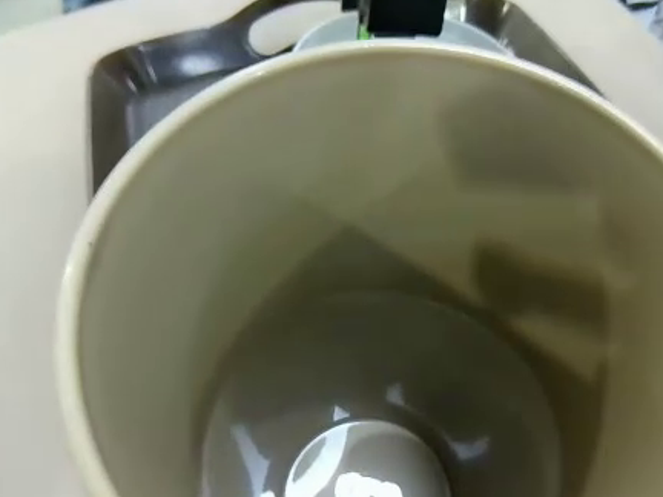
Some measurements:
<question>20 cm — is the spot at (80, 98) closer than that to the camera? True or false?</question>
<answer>false</answer>
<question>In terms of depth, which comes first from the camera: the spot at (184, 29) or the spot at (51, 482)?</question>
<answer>the spot at (51, 482)</answer>
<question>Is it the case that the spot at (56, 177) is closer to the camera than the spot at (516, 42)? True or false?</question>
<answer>true</answer>
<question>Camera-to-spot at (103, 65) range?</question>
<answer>Its depth is about 32.3 cm.</answer>
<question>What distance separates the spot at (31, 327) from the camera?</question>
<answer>It's 23.3 cm away.</answer>
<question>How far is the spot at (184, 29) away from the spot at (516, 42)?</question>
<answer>About 24.2 cm, straight-line.</answer>
